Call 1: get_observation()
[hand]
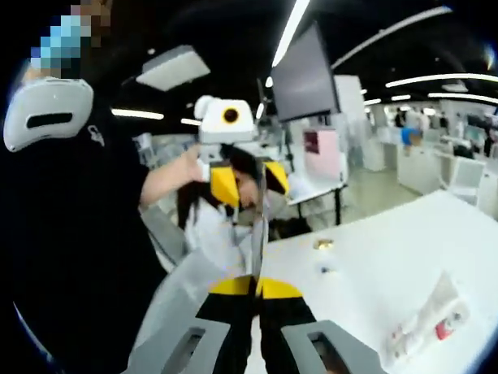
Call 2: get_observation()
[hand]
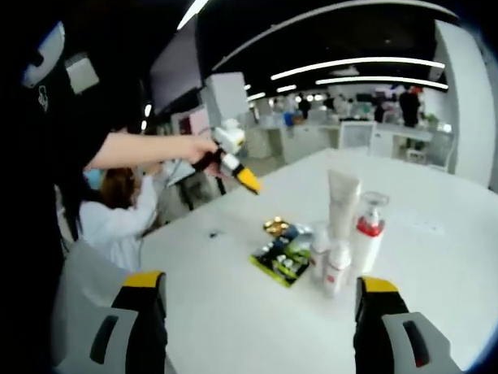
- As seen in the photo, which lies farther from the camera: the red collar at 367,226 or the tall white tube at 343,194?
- the tall white tube
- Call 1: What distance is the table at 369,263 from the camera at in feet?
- approximately 1.3 feet
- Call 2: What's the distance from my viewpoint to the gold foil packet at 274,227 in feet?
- approximately 1.4 feet
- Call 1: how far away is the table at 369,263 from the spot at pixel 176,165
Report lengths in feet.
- approximately 1.9 feet
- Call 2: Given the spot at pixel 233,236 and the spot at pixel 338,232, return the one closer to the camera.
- the spot at pixel 338,232
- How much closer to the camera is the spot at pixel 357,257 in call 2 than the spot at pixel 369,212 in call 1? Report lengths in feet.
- 5.4 feet
